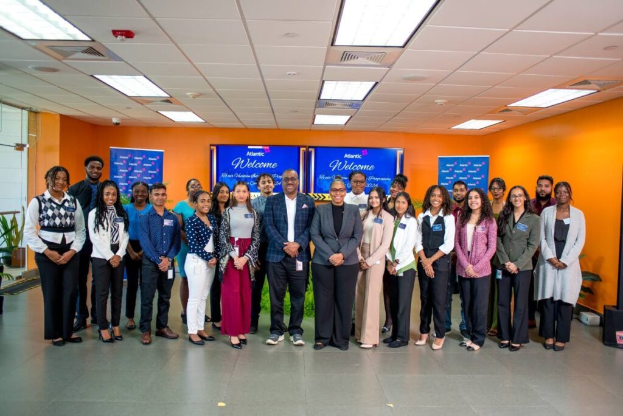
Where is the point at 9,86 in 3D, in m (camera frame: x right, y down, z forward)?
(-4.21, -1.69, 6.15)

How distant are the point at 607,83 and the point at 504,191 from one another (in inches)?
74.8

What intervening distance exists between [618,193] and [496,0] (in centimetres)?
423

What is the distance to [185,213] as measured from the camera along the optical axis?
4809 mm

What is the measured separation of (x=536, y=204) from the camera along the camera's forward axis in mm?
5551

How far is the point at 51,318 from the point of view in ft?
14.3

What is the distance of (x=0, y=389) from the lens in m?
3.40

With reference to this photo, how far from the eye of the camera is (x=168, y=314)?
18.5 ft

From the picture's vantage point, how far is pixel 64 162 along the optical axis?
8.55 m

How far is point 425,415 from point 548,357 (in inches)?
78.3

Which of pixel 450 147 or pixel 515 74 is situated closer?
pixel 515 74

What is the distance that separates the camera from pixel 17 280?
7.35 meters

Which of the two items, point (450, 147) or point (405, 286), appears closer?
point (405, 286)

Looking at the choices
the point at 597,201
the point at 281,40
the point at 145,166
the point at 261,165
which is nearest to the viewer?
the point at 281,40

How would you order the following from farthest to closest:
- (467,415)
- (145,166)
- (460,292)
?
1. (145,166)
2. (460,292)
3. (467,415)

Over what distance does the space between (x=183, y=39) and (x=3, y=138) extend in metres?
5.66

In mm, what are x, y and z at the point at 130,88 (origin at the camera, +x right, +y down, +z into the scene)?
(-2556, -1688, 6238)

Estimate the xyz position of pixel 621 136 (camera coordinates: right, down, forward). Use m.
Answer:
(4.14, -0.95, 5.90)

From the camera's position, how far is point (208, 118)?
28.5 ft

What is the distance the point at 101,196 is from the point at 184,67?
1.70 m

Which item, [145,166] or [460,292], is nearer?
[460,292]

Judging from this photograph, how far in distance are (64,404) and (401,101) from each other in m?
5.55

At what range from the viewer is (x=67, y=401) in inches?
127
